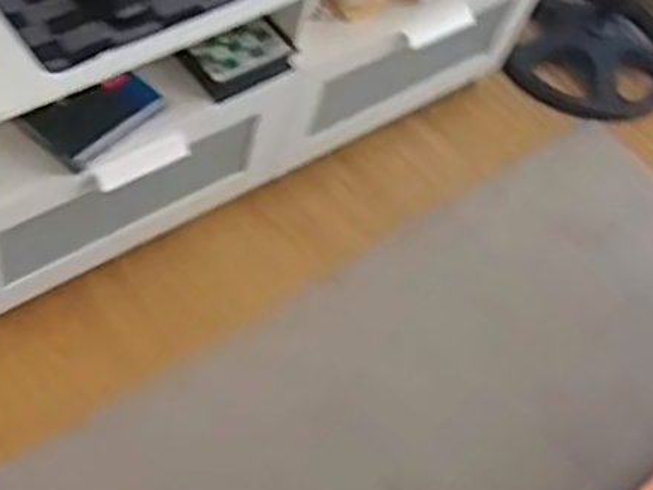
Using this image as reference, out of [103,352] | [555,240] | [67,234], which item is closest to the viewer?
[67,234]

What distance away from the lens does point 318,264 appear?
62.91 inches

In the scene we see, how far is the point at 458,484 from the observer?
4.579 ft

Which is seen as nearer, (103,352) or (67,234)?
(67,234)

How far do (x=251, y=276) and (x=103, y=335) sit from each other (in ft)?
0.892

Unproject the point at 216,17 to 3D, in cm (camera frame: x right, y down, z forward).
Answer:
(-14.0, -28.8, 112.4)

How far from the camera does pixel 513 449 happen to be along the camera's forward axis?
57.72 inches

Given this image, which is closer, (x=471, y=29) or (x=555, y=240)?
(x=471, y=29)

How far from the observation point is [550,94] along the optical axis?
6.112 ft

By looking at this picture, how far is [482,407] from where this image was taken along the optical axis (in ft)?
4.990

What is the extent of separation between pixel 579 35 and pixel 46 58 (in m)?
1.178

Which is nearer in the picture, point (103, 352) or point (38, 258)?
point (38, 258)

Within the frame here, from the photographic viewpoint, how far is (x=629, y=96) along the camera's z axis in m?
1.866

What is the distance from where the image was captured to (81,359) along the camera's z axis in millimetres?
1390

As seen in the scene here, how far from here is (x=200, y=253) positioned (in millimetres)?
1493

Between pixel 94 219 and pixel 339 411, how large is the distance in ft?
1.642

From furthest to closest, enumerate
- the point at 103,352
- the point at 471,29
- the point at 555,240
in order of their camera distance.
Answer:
the point at 555,240
the point at 471,29
the point at 103,352

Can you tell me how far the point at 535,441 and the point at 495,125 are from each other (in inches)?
26.33

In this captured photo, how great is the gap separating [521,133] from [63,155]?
103.1 centimetres

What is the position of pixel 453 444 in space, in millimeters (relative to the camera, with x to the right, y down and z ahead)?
(194, 314, 1451)

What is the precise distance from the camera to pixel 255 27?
1298 mm

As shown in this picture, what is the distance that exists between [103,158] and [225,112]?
0.666 feet

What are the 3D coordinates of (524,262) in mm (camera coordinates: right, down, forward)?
(359, 34, 1742)
